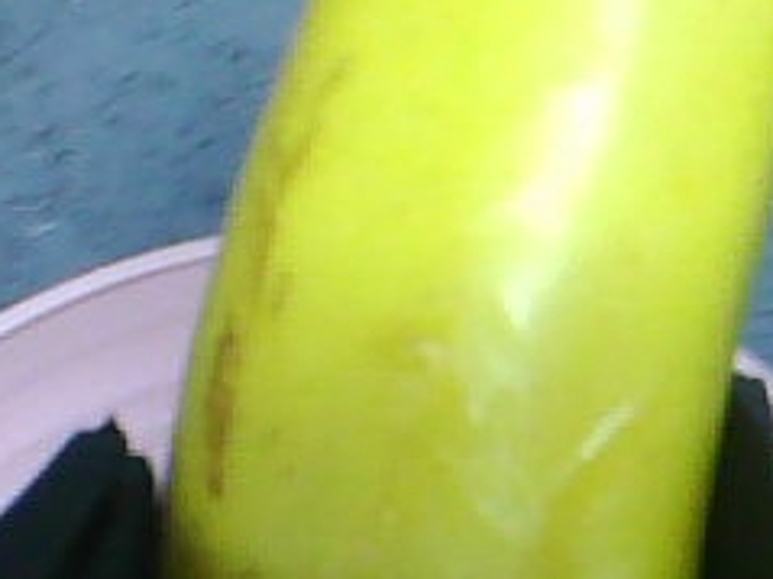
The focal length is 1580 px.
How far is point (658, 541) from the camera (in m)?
0.104
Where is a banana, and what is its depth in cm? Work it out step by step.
Position in the image: (506, 198)
Edges: (228, 221), (741, 315)
Size in the image = √((741 − 228)² + (315 − 221)²) = 522 px
Real size ≈ 3.6 cm
Depth = focal length × real size / size in the image = 1580 × 3.6 / 522 = 10.9 cm
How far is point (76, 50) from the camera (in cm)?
27.8
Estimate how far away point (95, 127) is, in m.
0.272
